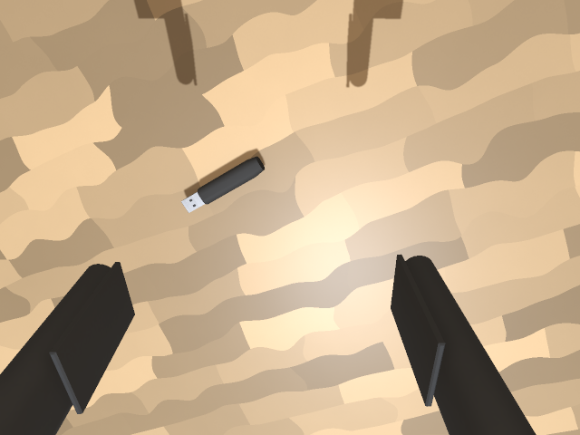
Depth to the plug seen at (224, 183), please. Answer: 8.2 inches
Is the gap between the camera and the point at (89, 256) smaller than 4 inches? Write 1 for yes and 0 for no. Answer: 0
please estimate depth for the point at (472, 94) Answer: 7.6 inches
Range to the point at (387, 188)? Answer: 8.3 inches
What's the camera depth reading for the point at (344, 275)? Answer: 9.1 inches
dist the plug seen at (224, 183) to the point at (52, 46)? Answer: 4.7 inches
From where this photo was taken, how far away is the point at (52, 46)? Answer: 8.0 inches
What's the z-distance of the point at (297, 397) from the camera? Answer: 10.4 inches
